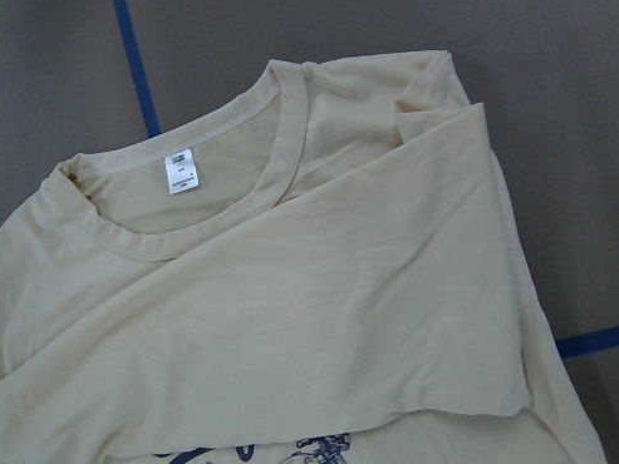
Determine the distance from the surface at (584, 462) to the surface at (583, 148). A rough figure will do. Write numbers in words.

one hundred fifty-six millimetres

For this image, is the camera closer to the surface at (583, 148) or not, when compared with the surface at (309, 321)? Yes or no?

yes

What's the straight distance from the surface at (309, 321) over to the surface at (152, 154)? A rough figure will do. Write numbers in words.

one hundred fifty-three millimetres

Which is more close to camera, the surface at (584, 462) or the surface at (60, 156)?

the surface at (584, 462)

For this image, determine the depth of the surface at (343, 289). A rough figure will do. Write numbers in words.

three hundred thirty-three millimetres

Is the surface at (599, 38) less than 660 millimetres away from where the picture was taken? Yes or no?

yes

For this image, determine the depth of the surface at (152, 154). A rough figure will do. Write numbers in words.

three hundred eighty-six millimetres

